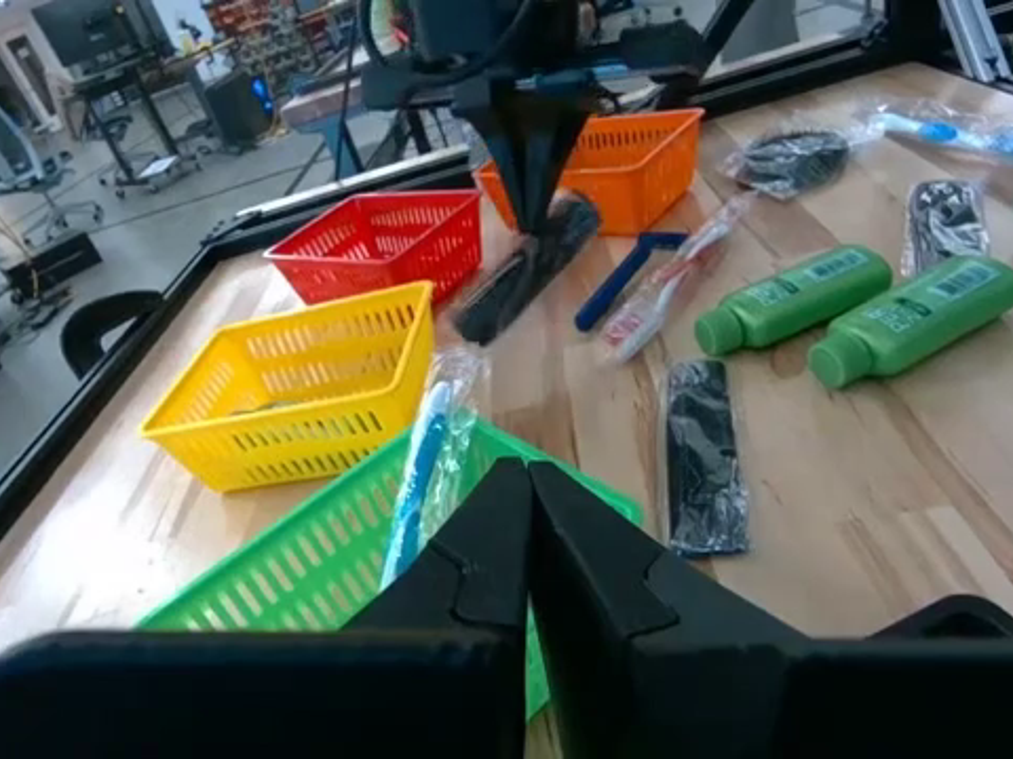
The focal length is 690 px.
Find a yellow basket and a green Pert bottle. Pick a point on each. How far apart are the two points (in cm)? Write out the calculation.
Yellow basket: at (235, 433), depth ~ 35.0 cm
Green Pert bottle: at (938, 306), depth ~ 30.0 cm
Offset in the image plane ~ 33.2 cm
Depth offset = 35.0 - 30.0 = 5.0 cm
Straight-line distance = sqrt(offset in the image plane**2 + depth offset**2) = sqrt(33.2**2 + 5.0**2) = 33.6 cm
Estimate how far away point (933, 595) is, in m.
0.22
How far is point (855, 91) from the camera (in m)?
0.60
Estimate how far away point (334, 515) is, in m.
0.27
